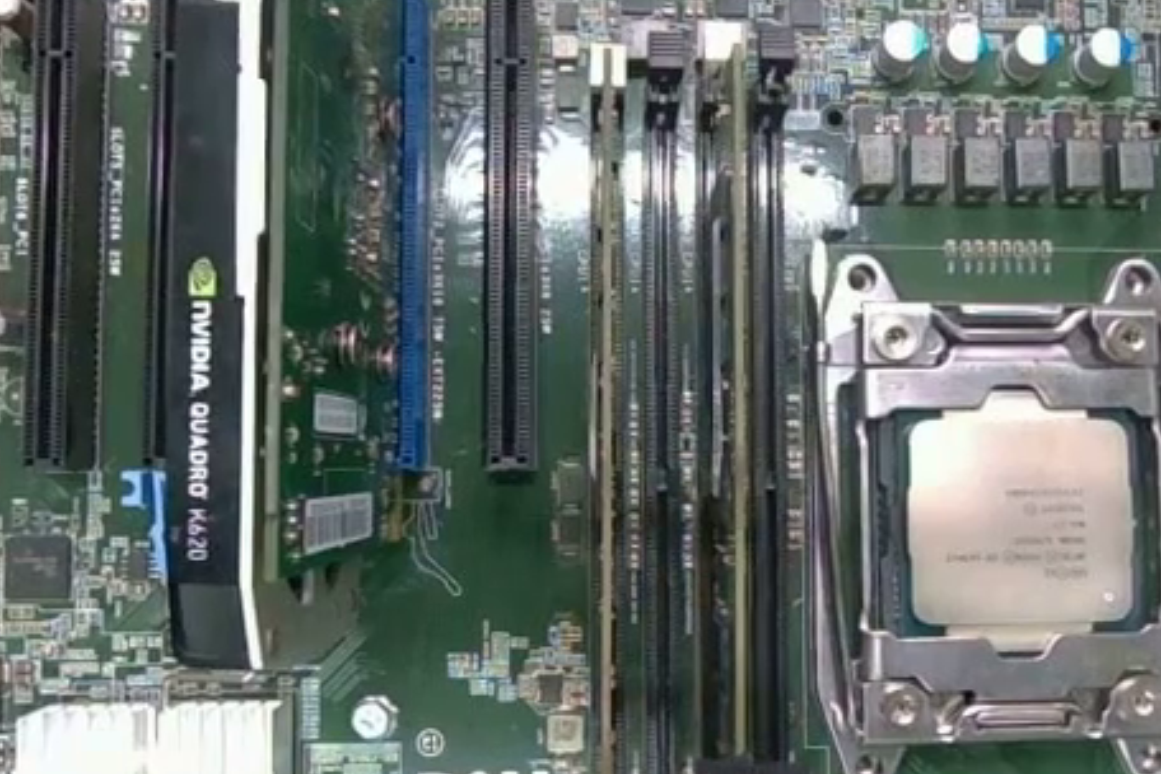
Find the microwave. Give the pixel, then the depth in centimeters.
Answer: Microwave not found
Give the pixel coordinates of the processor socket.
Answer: column 1022, row 520
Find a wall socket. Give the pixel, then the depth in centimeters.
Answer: Not in frame
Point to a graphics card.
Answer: column 212, row 304
